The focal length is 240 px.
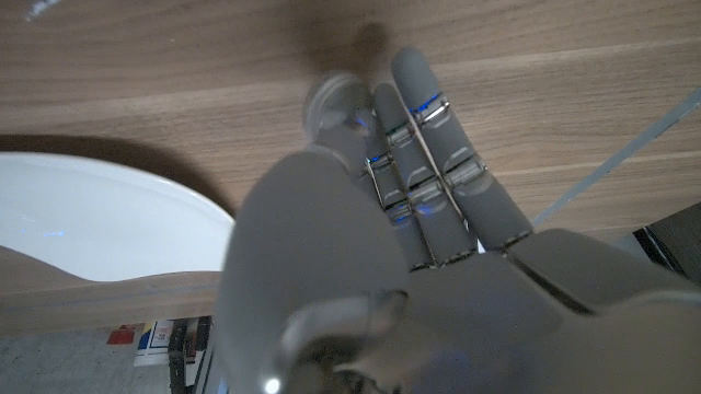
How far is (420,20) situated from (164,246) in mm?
303

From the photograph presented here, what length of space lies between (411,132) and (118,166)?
7.01 inches

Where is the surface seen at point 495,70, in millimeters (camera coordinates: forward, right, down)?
(147, 87, -77)

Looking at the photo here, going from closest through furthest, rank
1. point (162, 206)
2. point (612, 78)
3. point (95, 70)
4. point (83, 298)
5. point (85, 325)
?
1. point (95, 70)
2. point (612, 78)
3. point (162, 206)
4. point (83, 298)
5. point (85, 325)

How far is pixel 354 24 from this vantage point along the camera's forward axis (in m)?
0.121

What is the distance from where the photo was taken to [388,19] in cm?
12.0

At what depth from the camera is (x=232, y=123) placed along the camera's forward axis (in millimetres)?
163

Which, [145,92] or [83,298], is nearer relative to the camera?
[145,92]

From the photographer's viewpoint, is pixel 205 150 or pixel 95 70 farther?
pixel 205 150

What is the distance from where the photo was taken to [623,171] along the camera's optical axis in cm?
25.4

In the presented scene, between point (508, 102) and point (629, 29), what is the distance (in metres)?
0.061

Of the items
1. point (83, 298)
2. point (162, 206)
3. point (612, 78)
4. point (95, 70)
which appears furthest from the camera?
point (83, 298)

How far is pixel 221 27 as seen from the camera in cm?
11.7

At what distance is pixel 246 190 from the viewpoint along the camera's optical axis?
0.731 feet

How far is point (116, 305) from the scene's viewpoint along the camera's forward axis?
0.481 meters

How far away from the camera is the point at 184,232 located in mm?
244

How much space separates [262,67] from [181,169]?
0.114m

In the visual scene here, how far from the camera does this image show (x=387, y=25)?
0.401 ft

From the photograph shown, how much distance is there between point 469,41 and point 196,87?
0.155 m

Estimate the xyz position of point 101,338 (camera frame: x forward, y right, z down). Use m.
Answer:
(0.728, -0.751, 0.358)

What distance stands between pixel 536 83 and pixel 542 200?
0.605 feet

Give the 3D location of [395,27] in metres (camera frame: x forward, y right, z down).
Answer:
(0.123, 0.022, -0.085)

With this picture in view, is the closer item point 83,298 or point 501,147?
point 501,147
